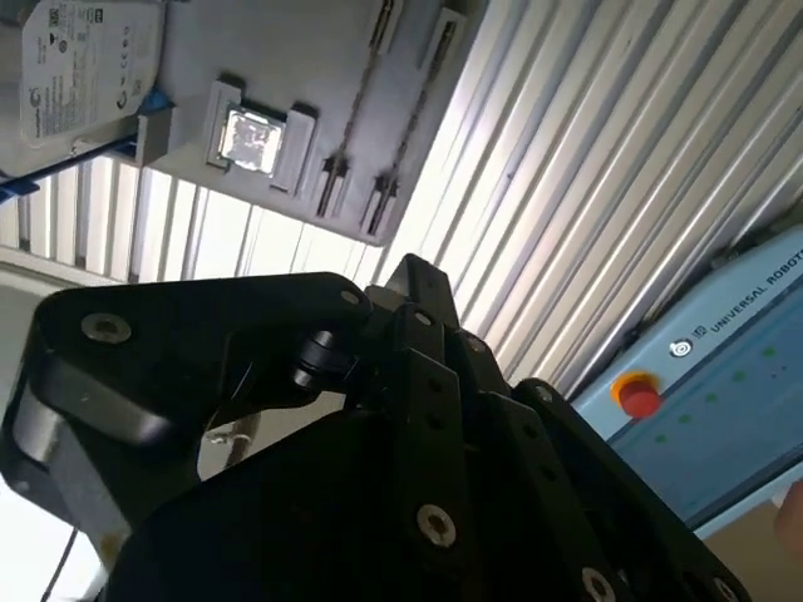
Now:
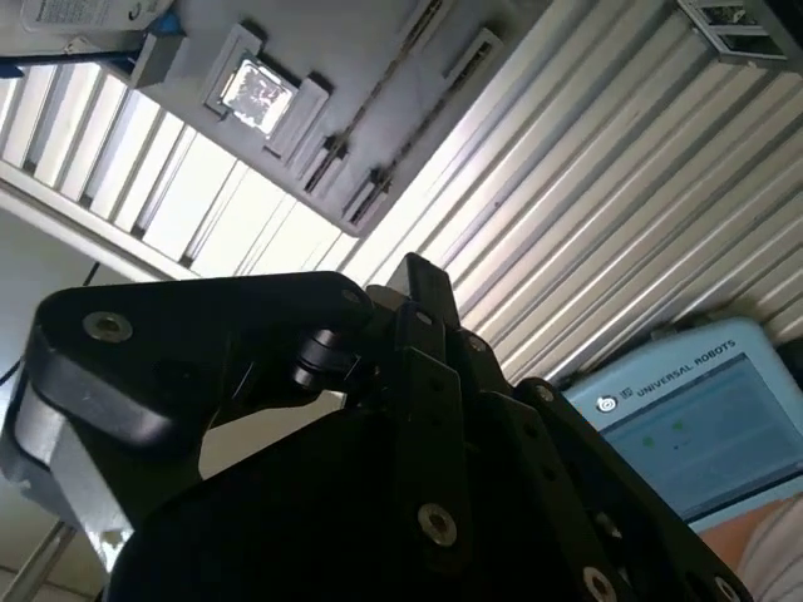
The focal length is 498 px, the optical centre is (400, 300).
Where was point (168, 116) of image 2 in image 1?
[180, 183]
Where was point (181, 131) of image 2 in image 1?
[195, 193]
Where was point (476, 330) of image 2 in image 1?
[524, 305]
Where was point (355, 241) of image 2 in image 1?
[381, 250]
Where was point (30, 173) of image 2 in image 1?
[82, 267]
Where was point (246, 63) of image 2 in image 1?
[232, 113]
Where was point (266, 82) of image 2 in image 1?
[255, 125]
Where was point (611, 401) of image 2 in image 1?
[685, 345]
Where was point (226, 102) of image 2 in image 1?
[225, 155]
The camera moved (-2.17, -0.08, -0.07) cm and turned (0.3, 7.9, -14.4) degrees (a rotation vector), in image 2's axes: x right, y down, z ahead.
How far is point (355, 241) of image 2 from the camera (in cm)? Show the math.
Same point in image 1: (381, 250)
Lens distortion: small
Without the rotation = (381, 250) rotated by (-0.3, -7.9, 14.4) degrees = (325, 240)
Disparity in x = 325 - 355 = -30 px
Pixels from centre = 325 - 400 = -75 px
Depth = (focal length × move right - pixels from centre × move ahead) / disparity = (498 × (-2.17) - (-75) × (-0.07)) / (-30) = (-1080.66 - 5.25) / (-30) = -1085.91 / (-30) = 36.2 cm
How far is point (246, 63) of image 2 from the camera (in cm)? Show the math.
Same point in image 1: (232, 113)
Lens distortion: small
Without the rotation = (232, 113) rotated by (-0.3, -7.9, 14.4) degrees = (208, 60)
Disparity in x = 208 - 246 = -38 px
Pixels from centre = 208 - 400 = -192 px
Depth = (focal length × move right - pixels from centre × move ahead) / disparity = (498 × (-2.17) - (-192) × (-0.07)) / (-38) = (-1080.66 - 13.44) / (-38) = -1094.1 / (-38) = 28.8 cm
